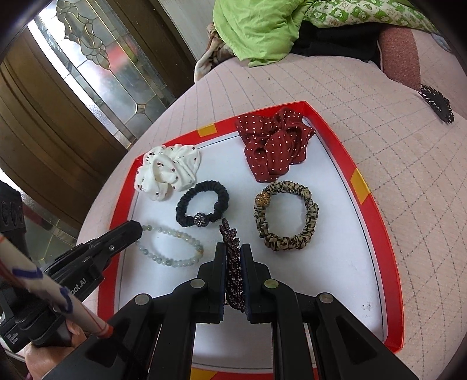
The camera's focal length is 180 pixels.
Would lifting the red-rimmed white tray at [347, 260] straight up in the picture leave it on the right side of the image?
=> Yes.
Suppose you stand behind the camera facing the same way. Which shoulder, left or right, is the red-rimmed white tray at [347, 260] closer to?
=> Right.
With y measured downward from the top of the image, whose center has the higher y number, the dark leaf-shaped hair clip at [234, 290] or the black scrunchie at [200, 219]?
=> The dark leaf-shaped hair clip.
